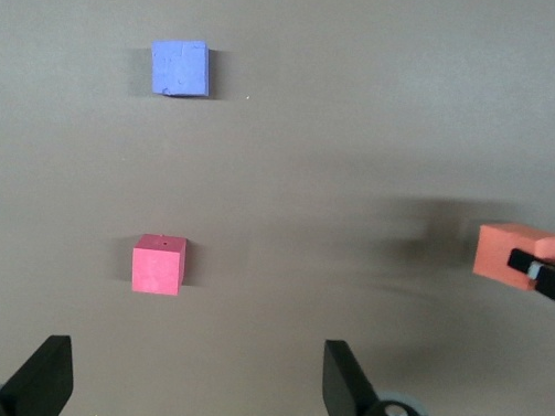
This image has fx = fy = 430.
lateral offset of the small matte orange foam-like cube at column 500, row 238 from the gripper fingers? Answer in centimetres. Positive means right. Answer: 31.9
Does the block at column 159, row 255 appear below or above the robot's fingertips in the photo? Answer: above
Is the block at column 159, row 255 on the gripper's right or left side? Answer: left
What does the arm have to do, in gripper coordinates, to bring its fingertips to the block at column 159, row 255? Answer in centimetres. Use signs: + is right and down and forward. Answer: -7.3, 3.7, 37.2
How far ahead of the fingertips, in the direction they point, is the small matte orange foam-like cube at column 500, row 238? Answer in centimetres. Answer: 31.4
